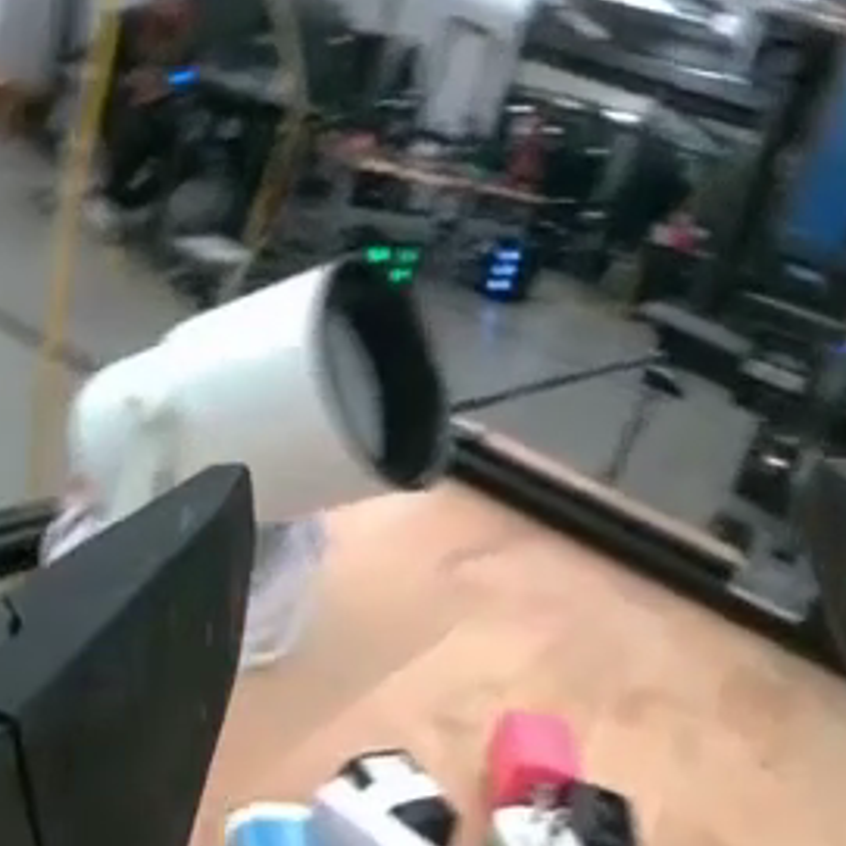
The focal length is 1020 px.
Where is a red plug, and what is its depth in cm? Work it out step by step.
Position in the image: (532, 747)
Endpoints: (488, 760), (579, 760)
Size in pixels = 579 - 488 = 91 px
Real size ≈ 3.9 cm
Depth = focal length × real size / size in pixels = 1020 × 3.9 / 91 = 43.7 cm
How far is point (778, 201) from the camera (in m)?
1.20
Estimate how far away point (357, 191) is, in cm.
544.6
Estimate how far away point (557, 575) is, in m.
0.70
